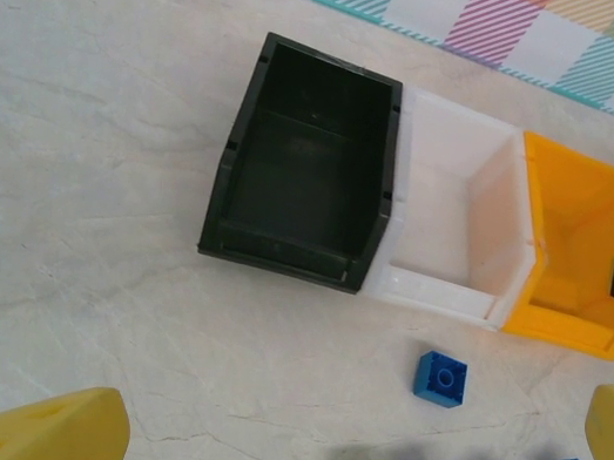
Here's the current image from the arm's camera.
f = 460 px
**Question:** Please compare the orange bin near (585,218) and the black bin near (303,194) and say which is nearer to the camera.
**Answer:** The black bin

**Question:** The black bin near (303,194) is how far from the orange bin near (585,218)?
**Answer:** 11.7 inches

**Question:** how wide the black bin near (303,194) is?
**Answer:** 4.6 inches

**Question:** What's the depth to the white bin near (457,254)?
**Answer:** 16.9 inches

